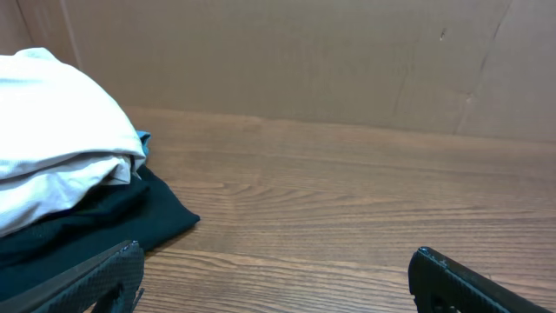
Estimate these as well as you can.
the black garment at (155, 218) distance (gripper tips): 23.9 centimetres
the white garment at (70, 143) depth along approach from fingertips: 15.0 centimetres
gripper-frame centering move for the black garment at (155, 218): 13.0 centimetres left; 11.5 centimetres down
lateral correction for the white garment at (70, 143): left
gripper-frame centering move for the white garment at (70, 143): 17.9 centimetres left; 2.3 centimetres down
